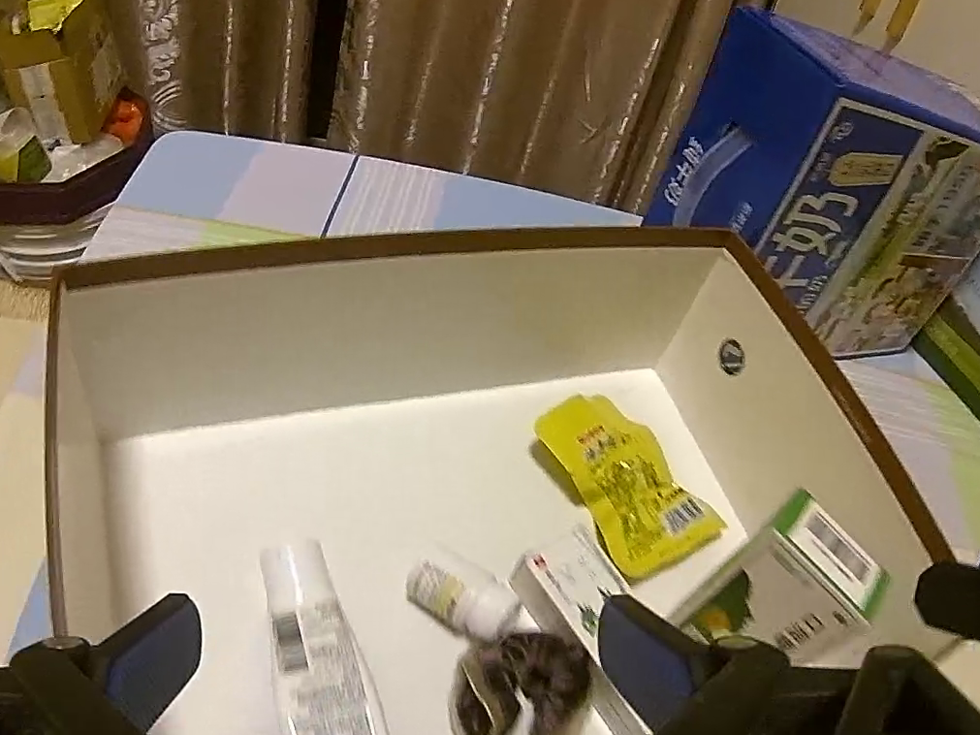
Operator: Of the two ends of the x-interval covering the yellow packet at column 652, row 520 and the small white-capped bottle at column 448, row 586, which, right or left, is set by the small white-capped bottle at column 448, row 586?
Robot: Left.
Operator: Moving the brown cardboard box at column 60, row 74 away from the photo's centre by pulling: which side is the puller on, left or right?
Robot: Left.
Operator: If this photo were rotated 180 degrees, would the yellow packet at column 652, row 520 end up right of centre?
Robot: No.
